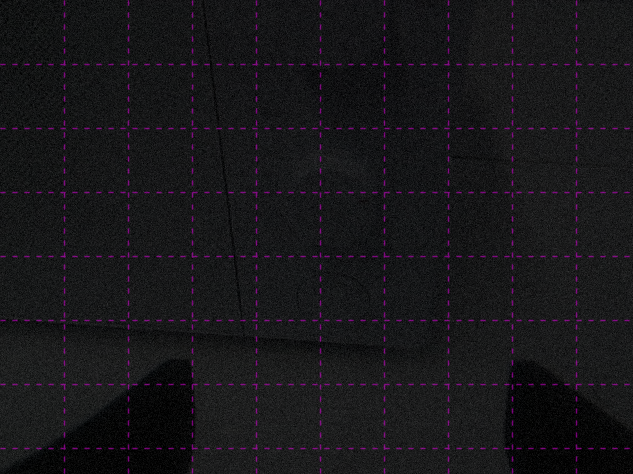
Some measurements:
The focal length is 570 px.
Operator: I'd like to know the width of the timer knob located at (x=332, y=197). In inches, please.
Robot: 1.4 inches
